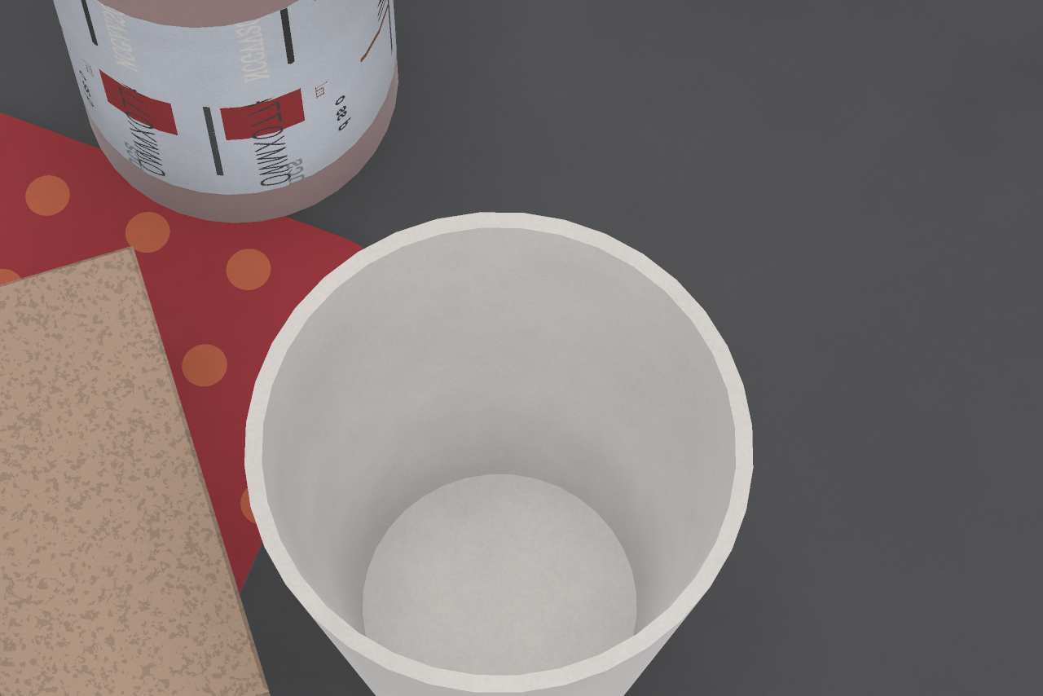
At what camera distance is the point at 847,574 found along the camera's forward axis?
2.059ft

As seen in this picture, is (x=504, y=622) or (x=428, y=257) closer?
(x=428, y=257)

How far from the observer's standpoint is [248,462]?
529mm

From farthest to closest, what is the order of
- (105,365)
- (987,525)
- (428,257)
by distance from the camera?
(987,525) > (105,365) > (428,257)

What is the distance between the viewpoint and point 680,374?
55.4cm

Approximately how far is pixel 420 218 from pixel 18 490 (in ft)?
0.395

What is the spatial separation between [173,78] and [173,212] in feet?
0.226

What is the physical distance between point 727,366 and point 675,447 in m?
0.040

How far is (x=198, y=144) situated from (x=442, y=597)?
0.104 meters

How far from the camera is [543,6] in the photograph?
2.211 feet

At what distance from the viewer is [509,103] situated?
0.665 metres

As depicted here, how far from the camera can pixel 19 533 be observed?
1.881 feet

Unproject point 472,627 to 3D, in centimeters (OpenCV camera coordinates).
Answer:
(-1.0, 5.6, 61.9)

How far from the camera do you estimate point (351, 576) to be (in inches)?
23.99

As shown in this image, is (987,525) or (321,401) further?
(987,525)

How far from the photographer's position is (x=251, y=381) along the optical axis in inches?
25.18

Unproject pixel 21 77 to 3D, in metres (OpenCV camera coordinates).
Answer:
(-0.109, -0.059, 0.667)
